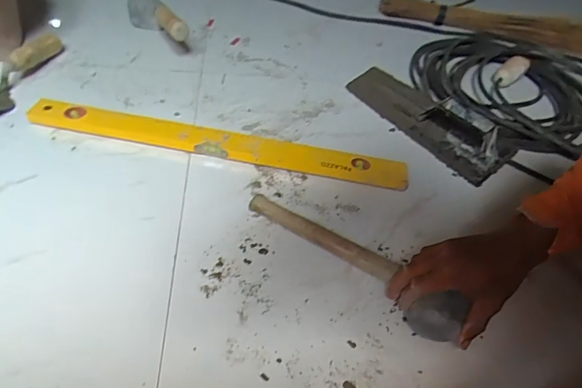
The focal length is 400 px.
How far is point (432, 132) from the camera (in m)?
0.68
